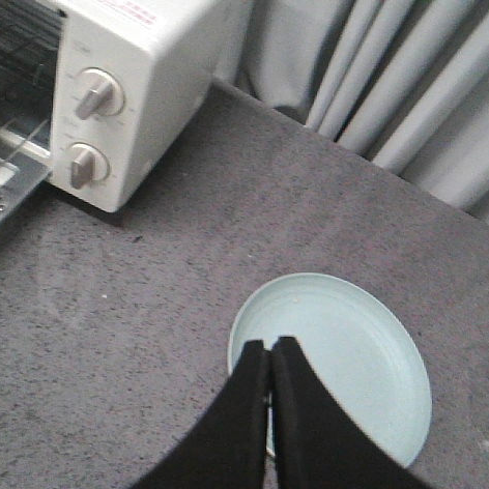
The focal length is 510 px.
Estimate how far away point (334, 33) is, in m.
0.617
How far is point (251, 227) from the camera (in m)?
0.545
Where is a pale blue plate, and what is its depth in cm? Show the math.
Pixel: (363, 354)
Endpoints: (245, 304), (431, 403)
Size in the image = sqrt((431 - 245)**2 + (403 - 304)**2) = 211 px
True size ~ 19.4 cm
Distance = focal length * true size / size in the image = 510 * 19.4 / 211 = 46.9 cm
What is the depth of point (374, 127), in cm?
68.0
